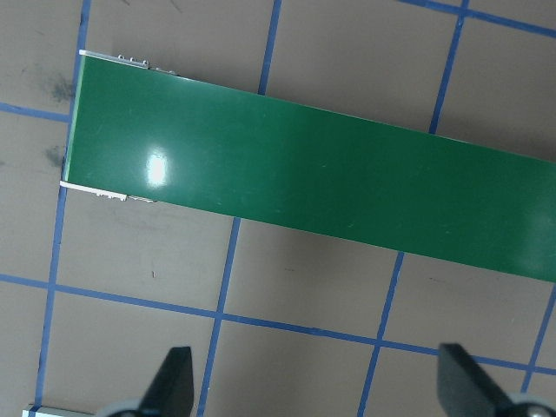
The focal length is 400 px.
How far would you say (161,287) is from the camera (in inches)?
22.66

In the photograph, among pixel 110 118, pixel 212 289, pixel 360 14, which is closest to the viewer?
pixel 110 118

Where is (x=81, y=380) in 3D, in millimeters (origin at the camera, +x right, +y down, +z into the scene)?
(-298, 259, 591)

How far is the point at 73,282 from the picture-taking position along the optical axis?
1.870 feet

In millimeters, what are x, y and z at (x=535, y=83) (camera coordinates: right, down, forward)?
(350, -170, 554)

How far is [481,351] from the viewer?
608mm

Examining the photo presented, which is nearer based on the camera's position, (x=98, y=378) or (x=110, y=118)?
(x=110, y=118)

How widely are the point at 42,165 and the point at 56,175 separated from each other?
0.023 m

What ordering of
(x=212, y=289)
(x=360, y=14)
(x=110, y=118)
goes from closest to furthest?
(x=110, y=118) < (x=360, y=14) < (x=212, y=289)

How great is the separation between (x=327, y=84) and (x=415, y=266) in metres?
0.287

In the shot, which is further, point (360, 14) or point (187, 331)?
point (187, 331)

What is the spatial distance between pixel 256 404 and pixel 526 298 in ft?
1.429

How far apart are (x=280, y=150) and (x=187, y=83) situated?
133mm

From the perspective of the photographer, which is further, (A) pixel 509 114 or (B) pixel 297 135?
(A) pixel 509 114

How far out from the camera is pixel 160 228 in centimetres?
56.4

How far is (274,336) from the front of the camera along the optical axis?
23.32 inches

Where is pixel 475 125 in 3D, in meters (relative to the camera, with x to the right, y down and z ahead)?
(0.268, -0.112, 0.559)

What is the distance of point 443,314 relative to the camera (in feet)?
1.958

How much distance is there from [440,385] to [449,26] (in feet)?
1.735

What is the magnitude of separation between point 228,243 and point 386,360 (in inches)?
11.63

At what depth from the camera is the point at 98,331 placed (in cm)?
58.1

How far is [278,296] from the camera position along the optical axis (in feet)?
1.915

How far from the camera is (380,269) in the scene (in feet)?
1.914
